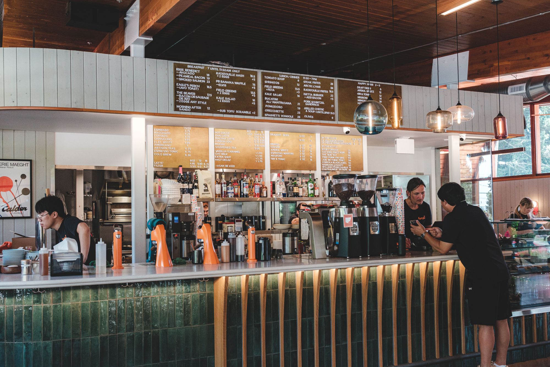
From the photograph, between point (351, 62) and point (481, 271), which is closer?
point (481, 271)

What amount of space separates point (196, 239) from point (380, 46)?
4.38 m

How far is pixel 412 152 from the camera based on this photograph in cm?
686

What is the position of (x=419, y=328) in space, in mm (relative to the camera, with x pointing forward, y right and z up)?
(4031, 1227, -1226)

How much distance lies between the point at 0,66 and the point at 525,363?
5.51 metres

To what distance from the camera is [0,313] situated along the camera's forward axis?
299 cm

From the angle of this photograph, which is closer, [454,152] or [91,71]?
[91,71]

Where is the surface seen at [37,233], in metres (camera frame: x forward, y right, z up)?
(4.94, -2.47, -0.52)

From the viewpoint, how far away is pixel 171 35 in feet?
20.7

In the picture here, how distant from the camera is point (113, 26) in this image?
539 centimetres

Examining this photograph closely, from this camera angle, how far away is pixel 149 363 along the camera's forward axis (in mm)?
3207

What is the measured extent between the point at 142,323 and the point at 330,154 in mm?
3986

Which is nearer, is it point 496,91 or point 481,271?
point 481,271

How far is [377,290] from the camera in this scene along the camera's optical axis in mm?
3885

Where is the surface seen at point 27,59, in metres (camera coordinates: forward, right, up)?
(4.29, -2.24, 1.12)

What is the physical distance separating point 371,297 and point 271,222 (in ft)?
8.61

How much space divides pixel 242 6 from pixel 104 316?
3.77 meters

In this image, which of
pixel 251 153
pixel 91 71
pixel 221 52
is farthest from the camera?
pixel 221 52

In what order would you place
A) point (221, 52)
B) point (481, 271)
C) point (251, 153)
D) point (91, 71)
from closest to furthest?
point (481, 271) → point (91, 71) → point (251, 153) → point (221, 52)

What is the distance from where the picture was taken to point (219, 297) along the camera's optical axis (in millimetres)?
3342

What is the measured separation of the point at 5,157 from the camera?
570cm

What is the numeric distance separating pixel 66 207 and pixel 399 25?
5044 mm

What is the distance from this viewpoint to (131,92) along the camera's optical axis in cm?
465
